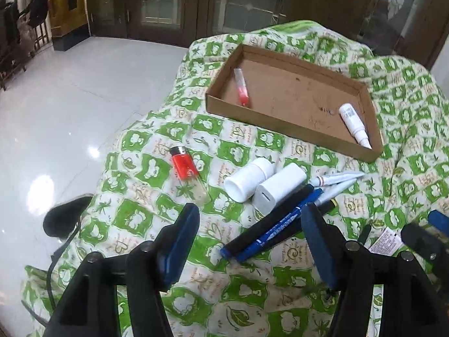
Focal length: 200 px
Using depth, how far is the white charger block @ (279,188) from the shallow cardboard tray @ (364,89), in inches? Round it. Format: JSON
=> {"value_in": 14}
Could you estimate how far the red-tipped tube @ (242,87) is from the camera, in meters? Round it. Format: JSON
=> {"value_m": 0.31}
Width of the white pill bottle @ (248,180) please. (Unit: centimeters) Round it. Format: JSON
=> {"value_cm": 3}
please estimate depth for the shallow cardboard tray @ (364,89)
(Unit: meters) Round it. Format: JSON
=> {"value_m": 0.39}
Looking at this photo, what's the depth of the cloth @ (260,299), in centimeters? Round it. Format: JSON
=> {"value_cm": 15}
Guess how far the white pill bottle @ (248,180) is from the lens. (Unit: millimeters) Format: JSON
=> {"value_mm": 216}
